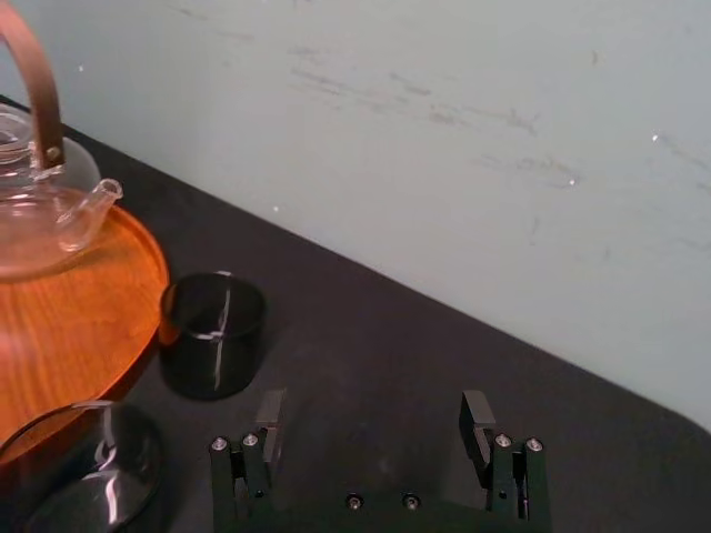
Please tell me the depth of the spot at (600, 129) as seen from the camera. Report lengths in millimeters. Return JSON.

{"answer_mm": 331}

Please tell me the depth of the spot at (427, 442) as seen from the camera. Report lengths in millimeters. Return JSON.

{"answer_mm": 300}

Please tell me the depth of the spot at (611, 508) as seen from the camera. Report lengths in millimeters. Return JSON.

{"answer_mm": 292}

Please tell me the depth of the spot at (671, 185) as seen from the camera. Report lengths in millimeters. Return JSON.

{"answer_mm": 329}

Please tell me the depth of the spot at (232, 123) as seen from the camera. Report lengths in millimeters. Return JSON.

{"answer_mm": 463}

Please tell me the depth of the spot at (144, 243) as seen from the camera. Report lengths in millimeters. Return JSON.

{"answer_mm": 390}

